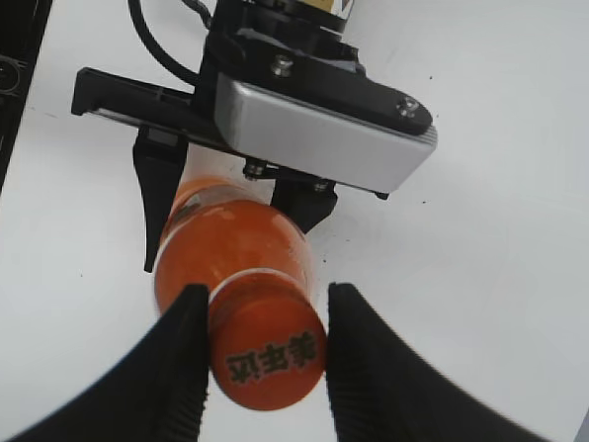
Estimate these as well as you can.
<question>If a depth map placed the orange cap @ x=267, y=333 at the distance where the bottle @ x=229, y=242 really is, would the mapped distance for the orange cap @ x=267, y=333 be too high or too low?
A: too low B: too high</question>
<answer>B</answer>
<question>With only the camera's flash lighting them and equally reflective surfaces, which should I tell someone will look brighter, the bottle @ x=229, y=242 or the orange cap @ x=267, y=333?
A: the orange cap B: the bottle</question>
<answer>A</answer>
